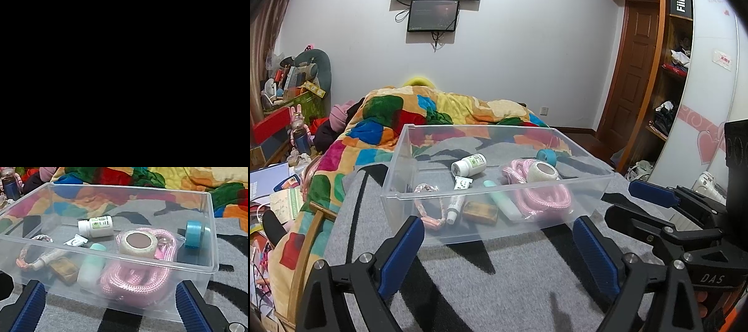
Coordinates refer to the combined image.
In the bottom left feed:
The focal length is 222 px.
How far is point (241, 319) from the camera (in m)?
0.17
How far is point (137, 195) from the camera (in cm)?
30.4
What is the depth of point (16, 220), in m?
0.29
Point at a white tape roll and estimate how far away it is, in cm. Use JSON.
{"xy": [137, 243], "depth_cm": 22.7}
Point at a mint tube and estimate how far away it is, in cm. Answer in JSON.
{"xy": [91, 268], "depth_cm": 18.8}
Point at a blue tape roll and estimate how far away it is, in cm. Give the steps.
Position in the image: (196, 234)
Opposite edges: (191, 249), (195, 220)
Apparent span = √((195 - 191)² + (249 - 220)²) = 29 px
True span ≈ 3.6 cm
Distance from the camera = focal length × true span / apparent span = 222 × 3.6 / 29 = 27.6 cm
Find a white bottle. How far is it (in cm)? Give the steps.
Position in the image: (96, 226)
Opposite edges: (77, 230), (113, 225)
Apparent span = √((113 - 77)² + (230 - 225)²) = 36 px
True span ≈ 5.0 cm
Distance from the camera = focal length × true span / apparent span = 222 × 5.0 / 36 = 30.8 cm
